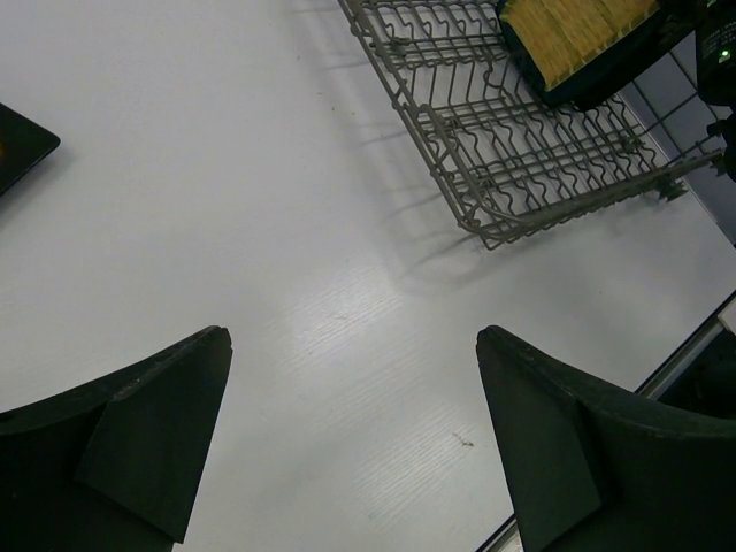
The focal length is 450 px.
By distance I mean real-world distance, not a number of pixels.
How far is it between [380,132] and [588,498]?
463 mm

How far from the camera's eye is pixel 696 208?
25.04 inches

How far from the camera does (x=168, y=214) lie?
1.256 ft

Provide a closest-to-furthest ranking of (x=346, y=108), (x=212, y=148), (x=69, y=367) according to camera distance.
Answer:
(x=69, y=367)
(x=212, y=148)
(x=346, y=108)

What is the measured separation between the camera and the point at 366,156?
1.554 ft

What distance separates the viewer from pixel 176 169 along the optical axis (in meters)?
0.399

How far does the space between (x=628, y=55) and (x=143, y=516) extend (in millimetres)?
618

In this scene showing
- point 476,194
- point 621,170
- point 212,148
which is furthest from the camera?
point 621,170

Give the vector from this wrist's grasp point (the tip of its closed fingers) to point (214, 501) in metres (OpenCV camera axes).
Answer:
(-0.107, 0.141, 0.171)

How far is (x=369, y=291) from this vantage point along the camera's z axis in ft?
1.378

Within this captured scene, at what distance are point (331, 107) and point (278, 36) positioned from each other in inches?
4.10

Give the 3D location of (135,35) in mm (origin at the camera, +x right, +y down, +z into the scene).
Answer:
(-231, -243, 436)

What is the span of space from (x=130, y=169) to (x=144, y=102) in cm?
7.3

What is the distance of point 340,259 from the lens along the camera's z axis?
42.2 cm

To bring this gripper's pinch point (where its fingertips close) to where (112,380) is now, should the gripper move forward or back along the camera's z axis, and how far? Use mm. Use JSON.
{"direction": "back", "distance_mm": 54}

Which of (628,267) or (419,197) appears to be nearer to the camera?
(419,197)

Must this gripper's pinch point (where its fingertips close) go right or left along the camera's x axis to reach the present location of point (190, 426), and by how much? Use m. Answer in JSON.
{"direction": "left", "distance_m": 0.041}

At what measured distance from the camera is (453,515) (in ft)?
1.225

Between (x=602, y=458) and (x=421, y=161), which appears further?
(x=421, y=161)

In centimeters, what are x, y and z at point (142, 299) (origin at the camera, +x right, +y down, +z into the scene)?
(-18.1, 1.3, 35.2)

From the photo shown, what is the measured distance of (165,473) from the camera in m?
0.103

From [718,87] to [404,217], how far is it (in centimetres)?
27.3

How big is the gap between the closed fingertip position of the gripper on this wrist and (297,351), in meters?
0.239

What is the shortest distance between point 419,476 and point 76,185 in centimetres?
37.3

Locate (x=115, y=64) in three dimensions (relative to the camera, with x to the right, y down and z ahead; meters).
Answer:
(-0.240, -0.204, 0.417)

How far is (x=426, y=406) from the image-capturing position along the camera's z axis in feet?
1.309

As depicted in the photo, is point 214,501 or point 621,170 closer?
point 214,501
